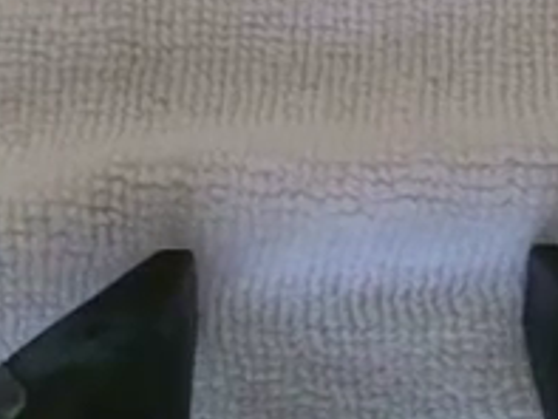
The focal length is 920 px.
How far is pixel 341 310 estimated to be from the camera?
0.349 feet

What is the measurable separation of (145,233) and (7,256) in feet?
0.055

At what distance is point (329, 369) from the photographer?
0.105 meters

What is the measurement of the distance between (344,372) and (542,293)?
2.4cm

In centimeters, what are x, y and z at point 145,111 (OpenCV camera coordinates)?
(-1.7, -1.2, 11.4)

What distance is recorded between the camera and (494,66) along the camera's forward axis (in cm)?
11.2

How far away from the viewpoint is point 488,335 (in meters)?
0.106

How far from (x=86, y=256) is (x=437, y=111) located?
45 mm

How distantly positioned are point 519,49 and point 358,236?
32 mm

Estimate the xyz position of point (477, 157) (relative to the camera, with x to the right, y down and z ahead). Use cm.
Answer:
(2.3, -0.6, 10.5)

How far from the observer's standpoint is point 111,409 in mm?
70

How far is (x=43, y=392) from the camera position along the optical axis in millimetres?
70

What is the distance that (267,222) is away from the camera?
0.106m

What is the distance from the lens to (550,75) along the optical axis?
112 mm

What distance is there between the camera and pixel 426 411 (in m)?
0.104

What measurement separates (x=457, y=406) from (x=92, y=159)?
0.170ft

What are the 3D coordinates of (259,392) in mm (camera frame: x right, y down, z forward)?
(-2, 21, 105)
